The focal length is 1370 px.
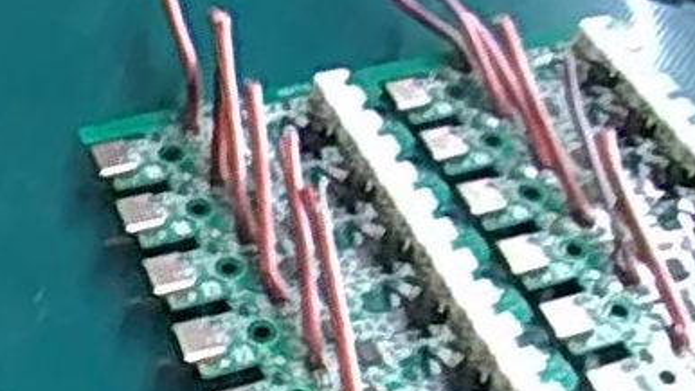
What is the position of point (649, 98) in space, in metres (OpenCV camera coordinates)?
(0.062, -0.020, 0.288)

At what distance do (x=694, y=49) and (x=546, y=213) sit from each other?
0.263ft

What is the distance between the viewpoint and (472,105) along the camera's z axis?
0.285 m

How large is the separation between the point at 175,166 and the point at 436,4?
0.075m

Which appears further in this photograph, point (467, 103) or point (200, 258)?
point (467, 103)

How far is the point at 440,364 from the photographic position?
23.3 cm

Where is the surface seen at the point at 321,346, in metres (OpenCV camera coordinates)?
(-0.004, 0.026, 0.236)

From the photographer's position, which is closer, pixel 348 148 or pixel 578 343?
pixel 578 343

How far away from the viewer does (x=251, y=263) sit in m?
0.248

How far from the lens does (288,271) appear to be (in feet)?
0.812

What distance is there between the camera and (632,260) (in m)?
0.259

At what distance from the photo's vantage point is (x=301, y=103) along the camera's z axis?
10.94 inches

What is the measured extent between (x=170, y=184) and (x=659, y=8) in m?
0.136

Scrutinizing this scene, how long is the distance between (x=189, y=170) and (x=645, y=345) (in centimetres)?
9.1

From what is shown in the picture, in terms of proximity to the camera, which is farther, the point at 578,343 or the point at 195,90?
the point at 195,90

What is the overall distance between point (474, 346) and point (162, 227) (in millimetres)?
61

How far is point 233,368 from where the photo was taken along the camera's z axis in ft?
0.760

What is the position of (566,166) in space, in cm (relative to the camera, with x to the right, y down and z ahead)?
(4.3, -0.6, 27.3)

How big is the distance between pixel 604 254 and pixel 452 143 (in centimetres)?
3.8

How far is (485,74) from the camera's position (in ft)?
0.952

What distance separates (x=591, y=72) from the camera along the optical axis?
290 mm
